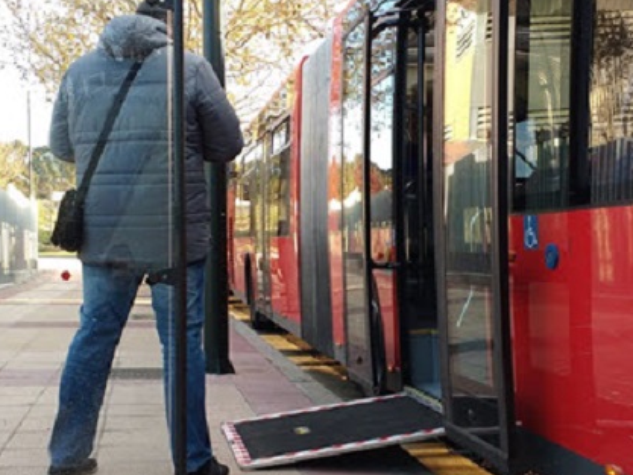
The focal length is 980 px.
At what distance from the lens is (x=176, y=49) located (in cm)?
391

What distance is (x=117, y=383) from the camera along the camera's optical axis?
7.67m

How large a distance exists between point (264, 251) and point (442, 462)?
7130 mm

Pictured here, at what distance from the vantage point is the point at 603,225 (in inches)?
137

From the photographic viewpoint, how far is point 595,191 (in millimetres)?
3563

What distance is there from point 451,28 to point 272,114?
25.2 ft

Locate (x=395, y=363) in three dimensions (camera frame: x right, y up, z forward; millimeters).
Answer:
(513, -816, 6350)

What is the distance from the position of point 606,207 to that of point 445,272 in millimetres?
1386

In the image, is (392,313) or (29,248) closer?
(392,313)

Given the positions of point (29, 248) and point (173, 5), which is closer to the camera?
point (173, 5)

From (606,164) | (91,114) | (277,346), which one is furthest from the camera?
(277,346)

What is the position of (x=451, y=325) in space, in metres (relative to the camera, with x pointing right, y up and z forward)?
(0.66, -0.43, 4.74)

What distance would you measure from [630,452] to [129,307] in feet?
7.40

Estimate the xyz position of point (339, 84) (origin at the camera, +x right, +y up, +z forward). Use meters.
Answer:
(0.18, 1.20, 7.69)

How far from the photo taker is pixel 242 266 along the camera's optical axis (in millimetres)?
16538

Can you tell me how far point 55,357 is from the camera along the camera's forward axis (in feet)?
31.9

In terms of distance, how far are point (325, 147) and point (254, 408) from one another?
2.43 meters

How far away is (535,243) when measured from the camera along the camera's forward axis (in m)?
4.00

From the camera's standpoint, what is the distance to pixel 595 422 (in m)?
3.56

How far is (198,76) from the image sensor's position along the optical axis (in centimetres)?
444

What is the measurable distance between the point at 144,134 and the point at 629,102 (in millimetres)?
1987

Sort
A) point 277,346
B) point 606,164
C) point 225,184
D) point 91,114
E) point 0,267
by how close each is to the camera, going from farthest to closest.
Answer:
point 0,267 → point 277,346 → point 225,184 → point 91,114 → point 606,164

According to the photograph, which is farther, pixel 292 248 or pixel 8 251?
pixel 8 251
